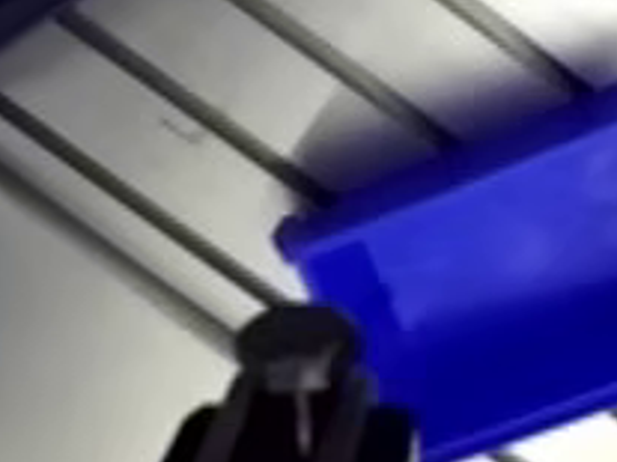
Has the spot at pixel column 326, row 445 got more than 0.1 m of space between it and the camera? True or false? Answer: True.
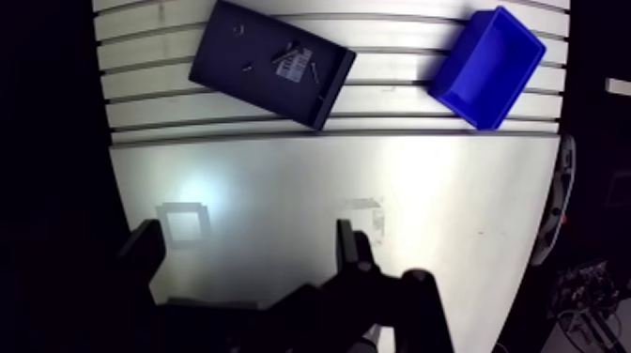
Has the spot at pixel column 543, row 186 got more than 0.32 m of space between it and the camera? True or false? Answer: True.
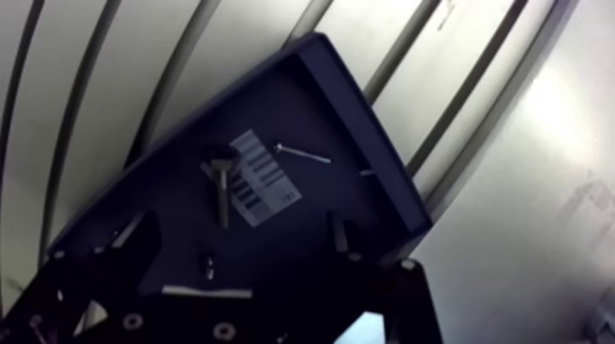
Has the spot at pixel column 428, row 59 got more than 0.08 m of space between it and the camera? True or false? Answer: True.
